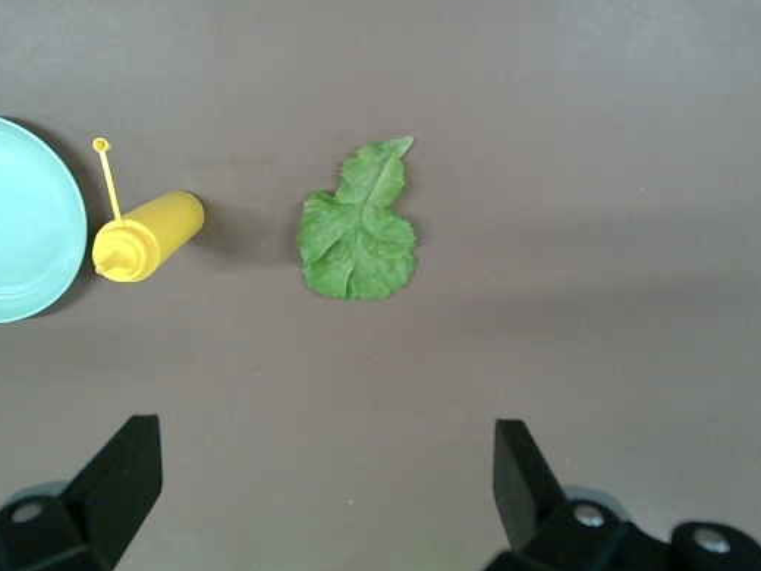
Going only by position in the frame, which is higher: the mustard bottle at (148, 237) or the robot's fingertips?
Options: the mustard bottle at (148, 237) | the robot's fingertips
the mustard bottle at (148, 237)
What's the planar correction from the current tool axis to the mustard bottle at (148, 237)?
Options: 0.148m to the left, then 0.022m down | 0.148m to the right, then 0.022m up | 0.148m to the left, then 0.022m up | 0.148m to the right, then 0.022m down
0.148m to the left, then 0.022m up
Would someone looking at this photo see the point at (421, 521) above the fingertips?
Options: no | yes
no
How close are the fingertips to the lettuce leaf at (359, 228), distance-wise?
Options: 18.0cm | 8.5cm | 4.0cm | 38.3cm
38.3cm
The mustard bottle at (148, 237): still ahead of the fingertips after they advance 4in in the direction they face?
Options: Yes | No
Yes
